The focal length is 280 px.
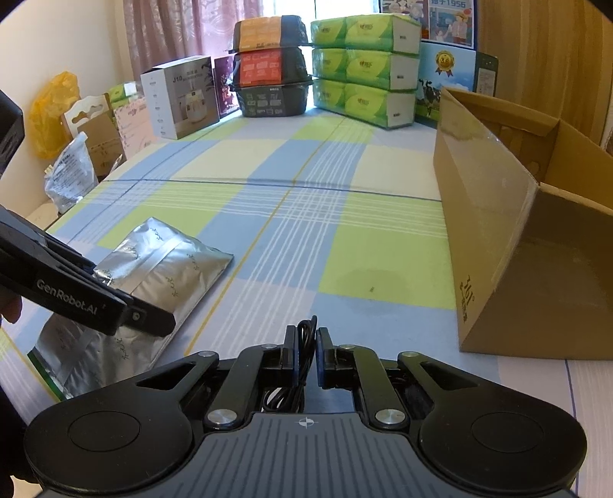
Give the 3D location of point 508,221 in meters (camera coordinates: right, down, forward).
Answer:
(0.107, -0.023, 0.122)

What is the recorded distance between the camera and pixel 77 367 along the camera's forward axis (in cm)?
13.4

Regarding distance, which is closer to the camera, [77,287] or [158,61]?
[77,287]

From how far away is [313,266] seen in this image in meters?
0.25

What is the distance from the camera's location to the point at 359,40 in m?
0.45

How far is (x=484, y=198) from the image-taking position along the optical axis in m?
0.16

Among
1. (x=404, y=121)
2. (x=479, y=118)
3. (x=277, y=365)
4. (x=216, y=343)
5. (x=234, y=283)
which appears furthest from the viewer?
(x=404, y=121)

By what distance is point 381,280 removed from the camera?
9.31 inches

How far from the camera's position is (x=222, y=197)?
359 mm

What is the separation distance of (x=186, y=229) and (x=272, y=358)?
0.855ft

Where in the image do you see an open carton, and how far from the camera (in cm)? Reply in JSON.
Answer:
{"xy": [498, 230], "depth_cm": 13.5}

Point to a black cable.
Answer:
(305, 330)

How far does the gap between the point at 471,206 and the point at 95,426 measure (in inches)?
9.50

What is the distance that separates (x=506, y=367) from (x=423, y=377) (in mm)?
152

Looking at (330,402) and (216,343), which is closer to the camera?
(330,402)

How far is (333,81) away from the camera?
1.906 feet

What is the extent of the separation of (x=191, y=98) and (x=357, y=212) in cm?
51.4

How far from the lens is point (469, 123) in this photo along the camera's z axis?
18.8 cm

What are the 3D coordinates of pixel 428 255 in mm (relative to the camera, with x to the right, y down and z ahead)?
(118, -9, 256)
